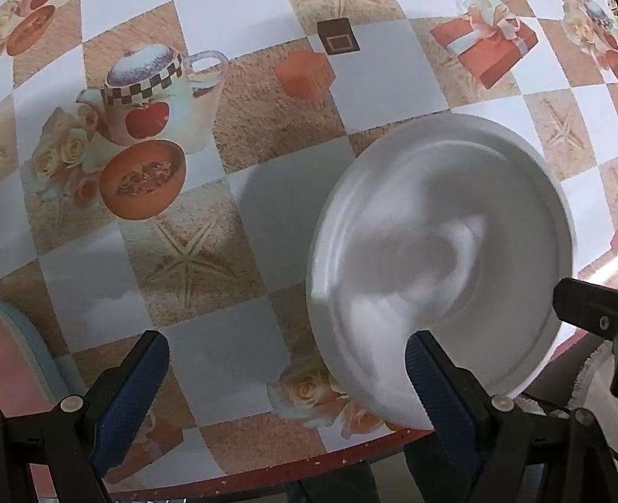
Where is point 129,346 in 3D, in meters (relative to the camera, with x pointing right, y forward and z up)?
(-0.106, 0.170, -0.057)

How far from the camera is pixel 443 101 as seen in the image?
0.567 ft

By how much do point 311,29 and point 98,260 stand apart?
0.186 metres

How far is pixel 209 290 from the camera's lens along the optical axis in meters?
0.172

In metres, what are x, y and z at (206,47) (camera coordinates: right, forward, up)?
(-0.058, 0.160, 0.119)

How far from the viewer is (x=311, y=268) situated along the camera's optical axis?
13.2cm

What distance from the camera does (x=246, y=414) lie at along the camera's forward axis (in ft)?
0.587

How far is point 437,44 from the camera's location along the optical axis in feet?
0.557

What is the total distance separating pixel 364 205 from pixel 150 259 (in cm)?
11.8

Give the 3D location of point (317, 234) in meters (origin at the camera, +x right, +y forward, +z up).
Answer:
(0.003, 0.131, 0.007)

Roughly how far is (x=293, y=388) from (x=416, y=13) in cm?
24.7

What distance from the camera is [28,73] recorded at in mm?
149

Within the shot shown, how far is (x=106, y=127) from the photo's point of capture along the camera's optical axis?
159mm

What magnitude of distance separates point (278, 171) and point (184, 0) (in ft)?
0.440

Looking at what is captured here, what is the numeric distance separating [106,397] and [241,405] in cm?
11.9

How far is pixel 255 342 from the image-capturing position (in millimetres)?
176

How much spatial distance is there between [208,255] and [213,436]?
0.114m

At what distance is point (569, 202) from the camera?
7.21 inches
